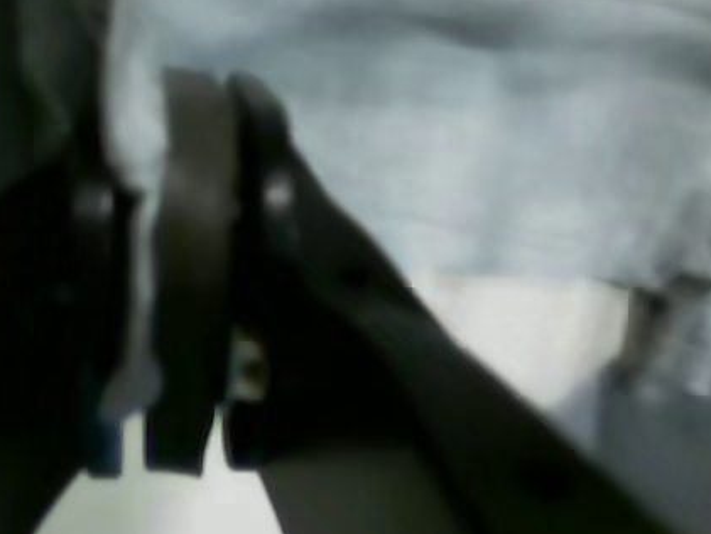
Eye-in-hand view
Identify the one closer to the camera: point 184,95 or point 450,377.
Point 450,377
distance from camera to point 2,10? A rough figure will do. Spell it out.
Thirteen centimetres
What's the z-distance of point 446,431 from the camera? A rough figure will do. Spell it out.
Seven centimetres
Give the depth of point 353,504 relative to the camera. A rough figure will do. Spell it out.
Eight centimetres
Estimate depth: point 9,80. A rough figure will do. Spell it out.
Thirteen centimetres
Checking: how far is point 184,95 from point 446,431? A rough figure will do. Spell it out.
Five centimetres
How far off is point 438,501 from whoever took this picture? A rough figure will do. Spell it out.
Seven centimetres
